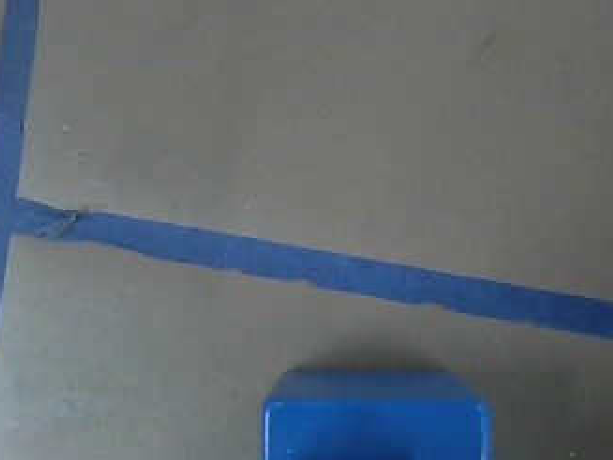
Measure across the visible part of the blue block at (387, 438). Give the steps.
Physical size ~ 4.9 cm
Edge pixels: (261, 438), (490, 438)
Size in pixels = 490 - 261 = 229 px
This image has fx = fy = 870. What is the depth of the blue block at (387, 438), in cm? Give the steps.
Distance = focal length * physical size / size in pixels = 870 * 4.9 / 229 = 18.6 cm
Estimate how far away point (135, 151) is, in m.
0.23
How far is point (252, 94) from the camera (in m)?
0.23
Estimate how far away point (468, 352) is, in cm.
23.3
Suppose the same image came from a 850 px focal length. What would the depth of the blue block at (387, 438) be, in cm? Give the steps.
Distance = focal length * physical size / size in pixels = 850 * 4.9 / 229 = 18.2 cm
